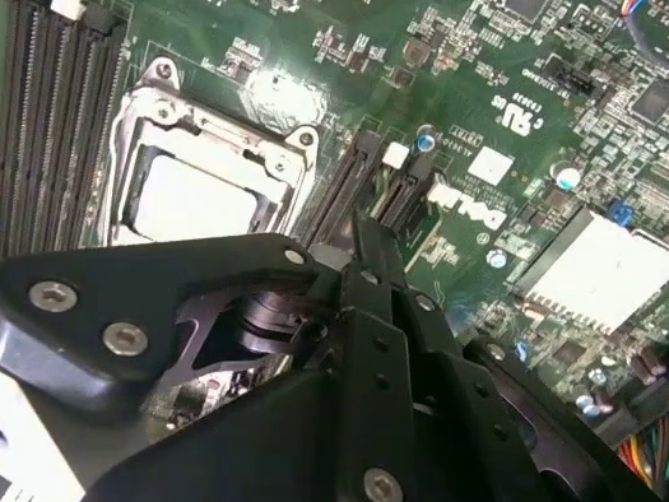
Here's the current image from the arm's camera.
From the camera, how far is the point at (x=140, y=447)? In mm, please. Roughly is fine. Leave out the unit.
71

Tell me whether the point at (x=667, y=333) is closer to the camera than the point at (x=456, y=171). True or false?
False.

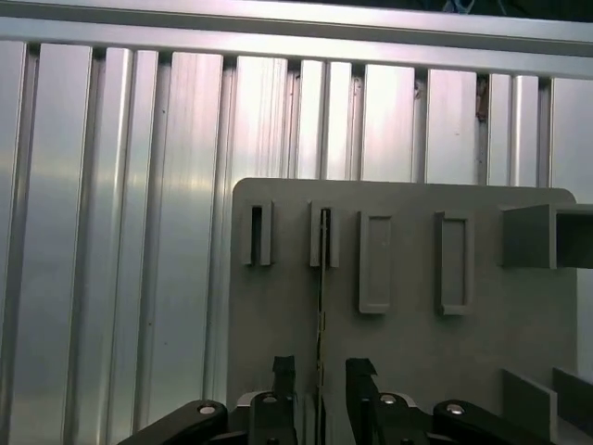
From the camera, how far is the point at (x=348, y=253)? In mm, please. Roughly is fine. Leave out the unit.
212

Tell me whether the point at (x=369, y=364) is closer to the camera than the point at (x=44, y=209). True or false?
True.

